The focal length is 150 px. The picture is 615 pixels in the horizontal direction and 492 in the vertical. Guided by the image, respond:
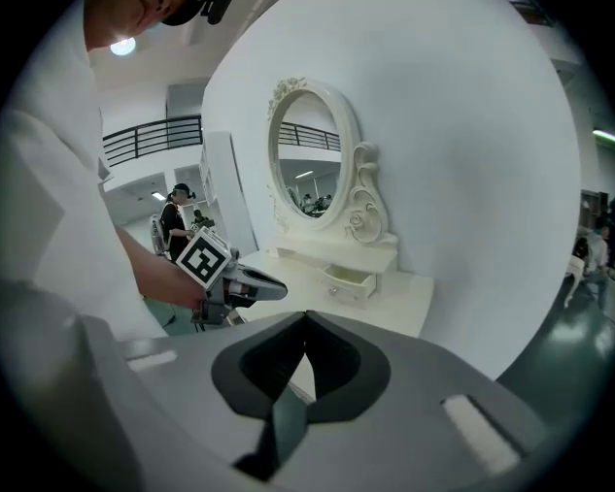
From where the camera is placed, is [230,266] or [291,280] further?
[291,280]

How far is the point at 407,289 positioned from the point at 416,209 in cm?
24.1

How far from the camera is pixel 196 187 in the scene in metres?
2.833

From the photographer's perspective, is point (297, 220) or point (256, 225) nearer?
point (297, 220)

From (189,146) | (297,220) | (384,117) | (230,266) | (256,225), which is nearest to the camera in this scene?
(230,266)

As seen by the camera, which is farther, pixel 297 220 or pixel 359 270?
pixel 297 220

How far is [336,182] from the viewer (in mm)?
543

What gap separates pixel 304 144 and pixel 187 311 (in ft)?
8.224

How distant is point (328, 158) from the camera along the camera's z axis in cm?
52.9

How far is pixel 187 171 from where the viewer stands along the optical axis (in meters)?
2.546

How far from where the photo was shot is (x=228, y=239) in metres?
1.399

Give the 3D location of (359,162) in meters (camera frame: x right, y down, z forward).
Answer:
(0.161, -0.257, 0.401)

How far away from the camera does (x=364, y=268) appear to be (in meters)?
0.383

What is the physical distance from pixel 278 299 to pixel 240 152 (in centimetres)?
142.3

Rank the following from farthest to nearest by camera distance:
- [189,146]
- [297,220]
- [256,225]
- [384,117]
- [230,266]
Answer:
[189,146], [256,225], [297,220], [384,117], [230,266]

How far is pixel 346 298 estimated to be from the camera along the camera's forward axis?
0.389 meters

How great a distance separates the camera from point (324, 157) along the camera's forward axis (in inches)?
21.30

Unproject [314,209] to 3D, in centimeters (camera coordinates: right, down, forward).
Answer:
(3.3, -17.8, 69.2)

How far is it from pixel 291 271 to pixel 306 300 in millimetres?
227

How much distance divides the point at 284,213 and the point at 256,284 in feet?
2.050

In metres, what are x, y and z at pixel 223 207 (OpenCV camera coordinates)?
(-0.828, -0.384, 1.313)

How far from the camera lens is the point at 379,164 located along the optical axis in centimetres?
40.3

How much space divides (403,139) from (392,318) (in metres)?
0.491
